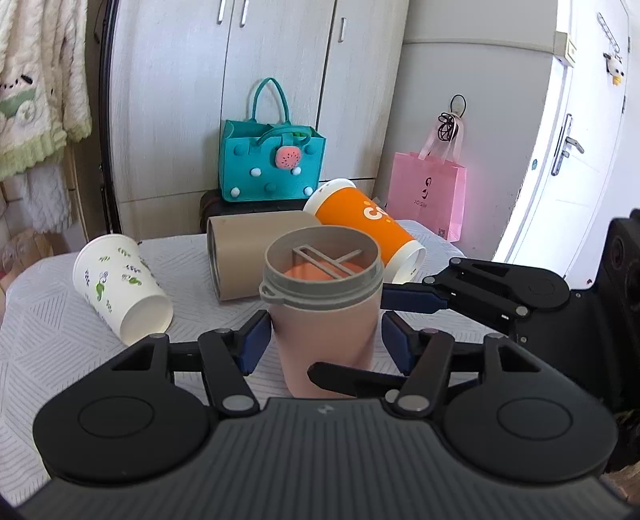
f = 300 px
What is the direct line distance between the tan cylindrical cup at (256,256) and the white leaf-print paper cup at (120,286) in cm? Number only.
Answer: 11.3
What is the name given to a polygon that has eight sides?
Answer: A polygon that has eight sides is called an octagon.
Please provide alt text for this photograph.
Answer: A black gripper closes around a cup on a cloth-covered table, with other cups lying nearby and cabinets in the background.
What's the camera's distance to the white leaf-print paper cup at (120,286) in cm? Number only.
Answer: 17.8
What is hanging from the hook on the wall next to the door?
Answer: A pink bag
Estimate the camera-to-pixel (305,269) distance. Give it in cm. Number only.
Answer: 15.2
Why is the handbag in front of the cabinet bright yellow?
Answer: It is teal, not yellow.
